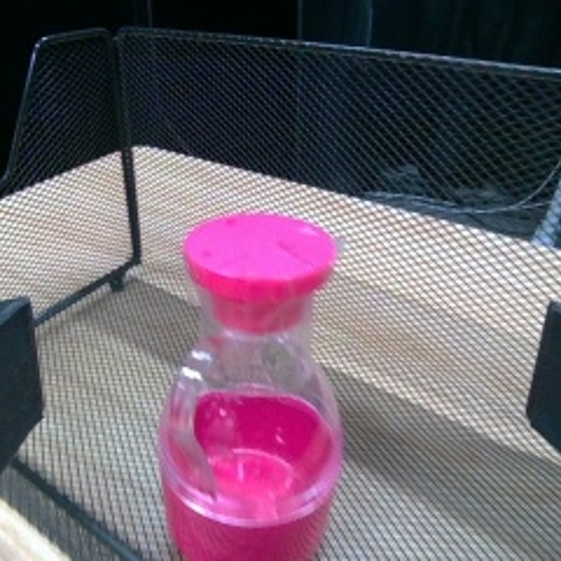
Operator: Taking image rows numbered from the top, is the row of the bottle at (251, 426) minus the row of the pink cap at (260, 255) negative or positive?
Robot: Positive.
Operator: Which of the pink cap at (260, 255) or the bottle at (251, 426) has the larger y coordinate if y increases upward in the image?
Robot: The pink cap.
